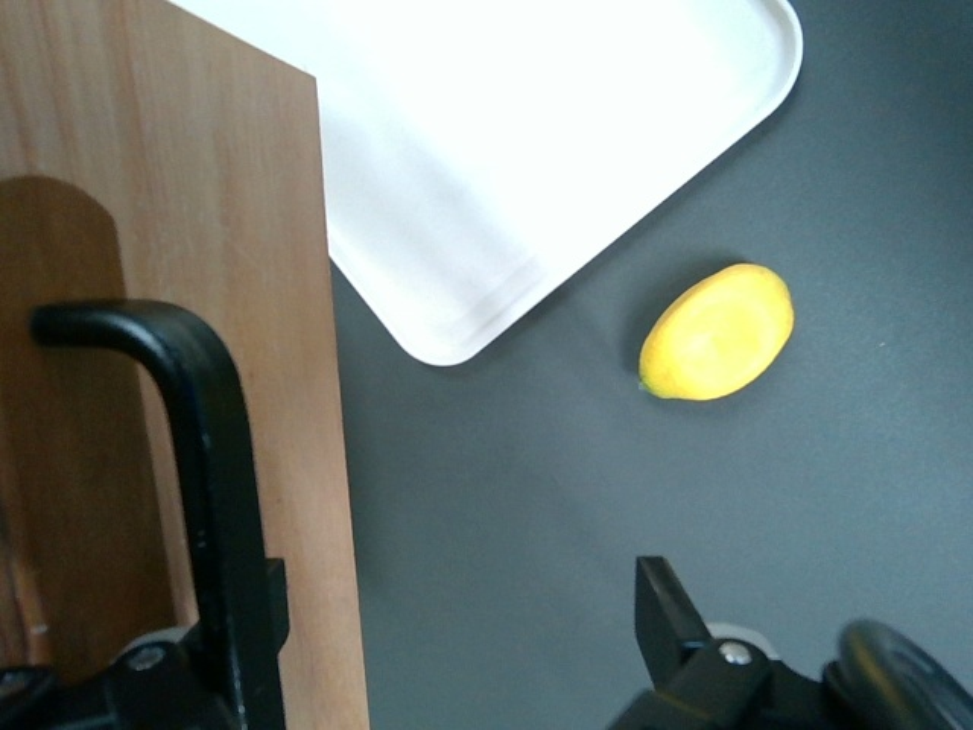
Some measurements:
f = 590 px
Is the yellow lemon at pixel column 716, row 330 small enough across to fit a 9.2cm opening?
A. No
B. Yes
B.
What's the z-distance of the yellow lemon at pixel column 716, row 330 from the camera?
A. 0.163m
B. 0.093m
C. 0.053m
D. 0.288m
D.
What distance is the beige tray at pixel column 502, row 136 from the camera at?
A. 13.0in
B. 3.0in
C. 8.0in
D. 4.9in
A.
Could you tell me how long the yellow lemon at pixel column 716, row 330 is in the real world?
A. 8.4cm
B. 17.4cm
A.
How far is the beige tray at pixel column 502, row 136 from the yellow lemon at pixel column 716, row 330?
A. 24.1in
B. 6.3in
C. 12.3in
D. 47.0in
B.
